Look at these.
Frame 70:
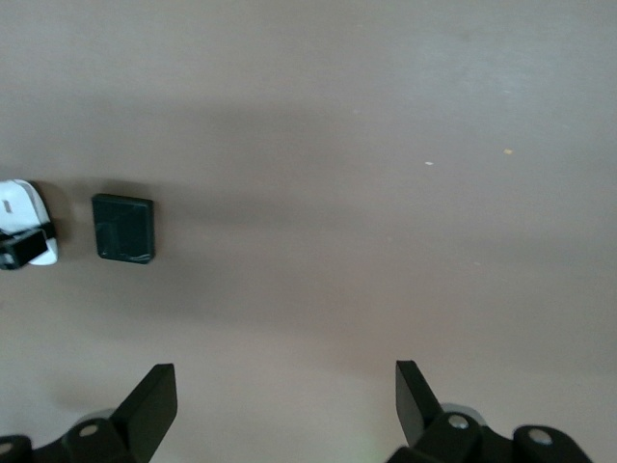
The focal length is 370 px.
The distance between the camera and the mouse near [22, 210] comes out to 44.6 cm.
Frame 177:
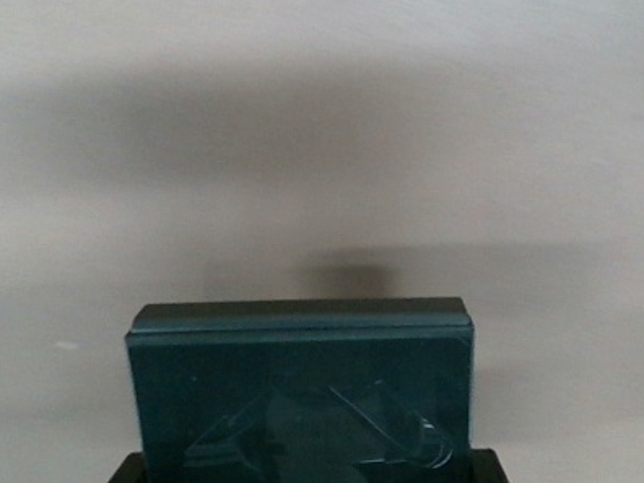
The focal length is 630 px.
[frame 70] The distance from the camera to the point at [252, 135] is 41.9 cm.
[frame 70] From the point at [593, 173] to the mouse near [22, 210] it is 65.4 cm.
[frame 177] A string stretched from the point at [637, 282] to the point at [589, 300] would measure 1.4 cm.
